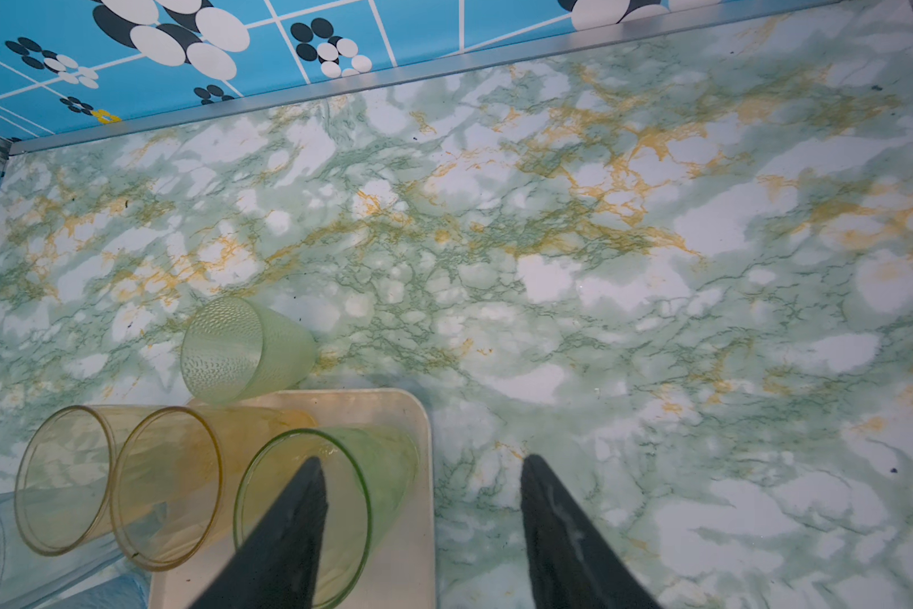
Input: Going by the picture, should the pale green tumbler seen at [249, 350] be shifted left or right to make it less off-centre?
A: right
B: left
Output: A
Input: If the gripper swept sideways toward the pale green tumbler seen at [249, 350], which of its sides, right or left, would the gripper reach last, as seen from the camera?
A: left
B: right
Output: A
